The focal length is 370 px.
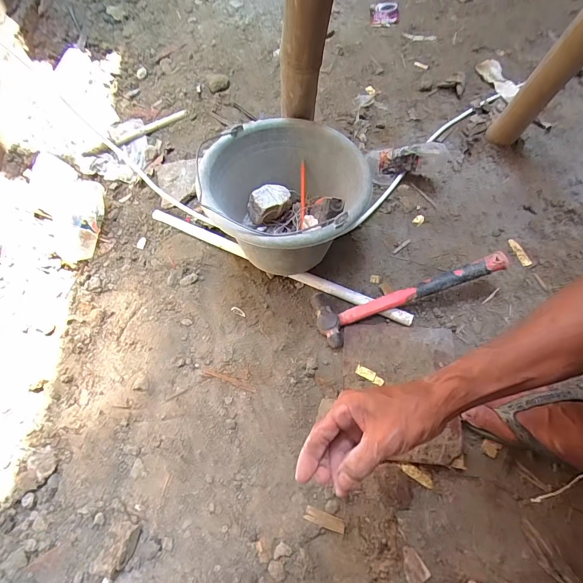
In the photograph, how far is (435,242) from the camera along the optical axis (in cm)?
68.8

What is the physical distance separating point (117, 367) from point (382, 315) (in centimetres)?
44.8

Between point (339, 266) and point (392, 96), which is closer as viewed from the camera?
point (339, 266)

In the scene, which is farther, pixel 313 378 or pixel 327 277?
pixel 327 277

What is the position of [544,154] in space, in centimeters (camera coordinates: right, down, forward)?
(51.3, -27.8, 75.5)

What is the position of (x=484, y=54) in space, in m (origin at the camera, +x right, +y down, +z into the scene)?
(0.456, -0.559, 0.879)

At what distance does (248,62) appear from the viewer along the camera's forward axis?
880 mm

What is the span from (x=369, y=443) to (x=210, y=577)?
1.034 feet

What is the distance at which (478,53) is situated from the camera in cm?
89.1

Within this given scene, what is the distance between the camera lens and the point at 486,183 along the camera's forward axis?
0.74 m

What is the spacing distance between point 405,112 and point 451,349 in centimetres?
55.0

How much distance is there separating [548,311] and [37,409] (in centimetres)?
70.4

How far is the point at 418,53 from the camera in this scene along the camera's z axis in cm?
89.9

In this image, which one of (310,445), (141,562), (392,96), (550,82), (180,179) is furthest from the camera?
(392,96)

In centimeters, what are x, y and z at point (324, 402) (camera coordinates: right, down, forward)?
(5.0, 16.7, 56.0)

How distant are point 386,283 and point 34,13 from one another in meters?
1.03

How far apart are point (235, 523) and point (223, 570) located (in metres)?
0.05

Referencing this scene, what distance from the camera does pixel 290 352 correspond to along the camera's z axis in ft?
2.02

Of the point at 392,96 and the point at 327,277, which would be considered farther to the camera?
the point at 392,96

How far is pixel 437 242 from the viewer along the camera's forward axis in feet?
2.26

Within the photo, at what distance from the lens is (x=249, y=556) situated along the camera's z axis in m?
0.49

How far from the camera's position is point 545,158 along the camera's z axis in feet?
2.46

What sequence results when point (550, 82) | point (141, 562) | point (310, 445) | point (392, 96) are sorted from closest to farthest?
point (310, 445), point (141, 562), point (550, 82), point (392, 96)
